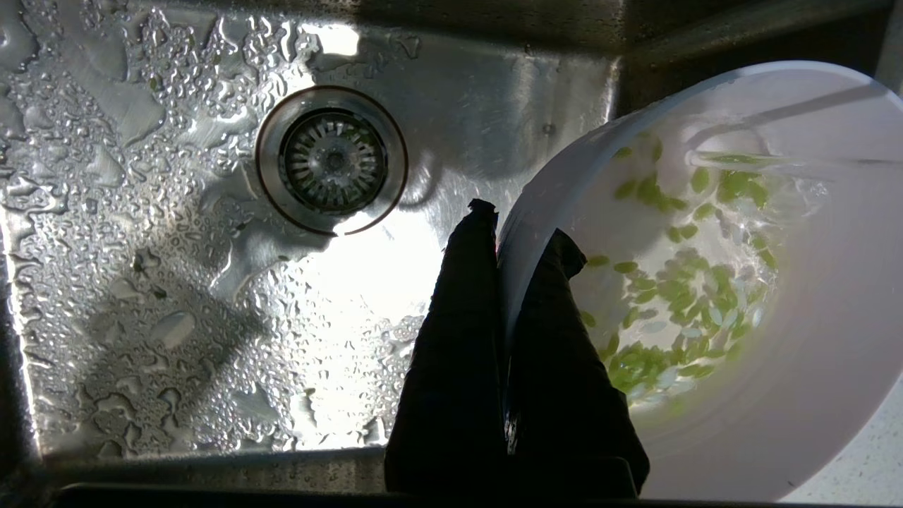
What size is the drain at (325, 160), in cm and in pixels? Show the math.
True size ≈ 12.0 cm
Endpoints: (257, 160), (406, 160)
Apparent size = 406 - 257 = 149 px
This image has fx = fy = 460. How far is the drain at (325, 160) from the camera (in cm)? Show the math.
Distance = focal length · true size / apparent size = 460 · 12.0 / 149 = 37.0 cm
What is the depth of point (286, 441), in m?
0.428
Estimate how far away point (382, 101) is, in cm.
37.3
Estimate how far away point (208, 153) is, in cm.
35.2
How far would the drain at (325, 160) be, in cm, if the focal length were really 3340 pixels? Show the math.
Distance = focal length · true size / apparent size = 3340 · 12.0 / 149 = 269.0 cm
